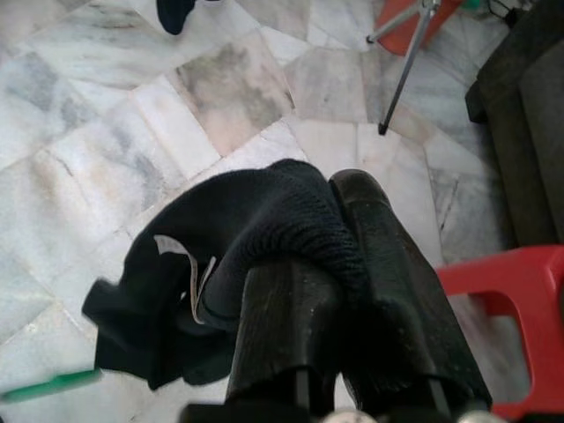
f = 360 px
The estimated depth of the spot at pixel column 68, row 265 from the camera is 30 inches.
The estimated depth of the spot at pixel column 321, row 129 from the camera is 42 inches.
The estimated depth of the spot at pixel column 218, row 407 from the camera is 3 inches.
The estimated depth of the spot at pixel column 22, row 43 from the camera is 37 inches.
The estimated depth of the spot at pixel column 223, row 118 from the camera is 39 inches.
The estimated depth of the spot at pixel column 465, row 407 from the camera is 3 inches.
